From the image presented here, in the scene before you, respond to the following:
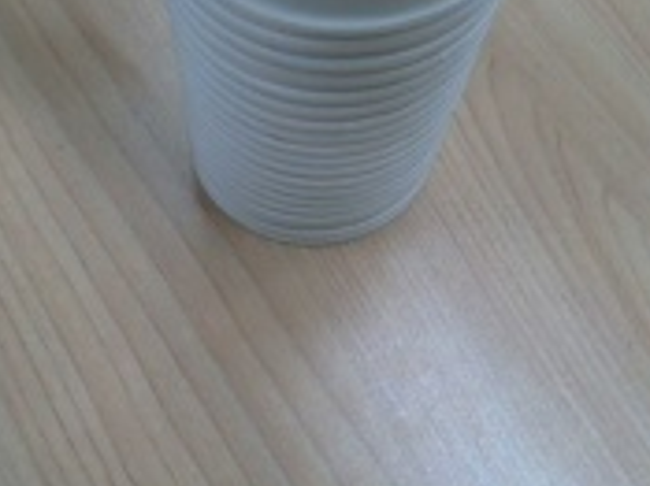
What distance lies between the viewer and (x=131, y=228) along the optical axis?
0.232 meters

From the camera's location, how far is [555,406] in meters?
0.219

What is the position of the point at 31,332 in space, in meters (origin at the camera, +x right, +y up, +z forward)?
(-0.082, -0.025, 0.218)

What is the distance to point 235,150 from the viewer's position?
19.5cm

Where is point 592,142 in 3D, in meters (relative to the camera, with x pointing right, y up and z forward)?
(0.078, 0.029, 0.251)

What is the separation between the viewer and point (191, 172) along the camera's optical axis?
240 mm

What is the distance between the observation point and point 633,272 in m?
0.235

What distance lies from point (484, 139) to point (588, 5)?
0.061m

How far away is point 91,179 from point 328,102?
0.334ft

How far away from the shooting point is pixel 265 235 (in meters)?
0.230

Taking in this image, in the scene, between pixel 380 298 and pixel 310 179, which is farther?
pixel 380 298

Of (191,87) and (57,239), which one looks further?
(57,239)

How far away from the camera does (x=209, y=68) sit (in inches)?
6.72

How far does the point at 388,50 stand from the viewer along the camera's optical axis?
15.3 cm

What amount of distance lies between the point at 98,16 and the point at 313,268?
0.111 meters

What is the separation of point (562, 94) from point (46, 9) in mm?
166

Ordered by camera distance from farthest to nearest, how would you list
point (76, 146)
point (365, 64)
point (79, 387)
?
point (76, 146) > point (79, 387) > point (365, 64)

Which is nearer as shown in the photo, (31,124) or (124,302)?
(124,302)

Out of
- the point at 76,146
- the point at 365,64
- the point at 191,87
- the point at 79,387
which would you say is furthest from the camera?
the point at 76,146

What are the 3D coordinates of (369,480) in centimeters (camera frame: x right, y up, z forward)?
(1.1, -6.2, 20.8)

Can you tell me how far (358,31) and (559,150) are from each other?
122 mm

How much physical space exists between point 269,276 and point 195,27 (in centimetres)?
8.4

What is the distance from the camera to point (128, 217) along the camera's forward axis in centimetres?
23.3
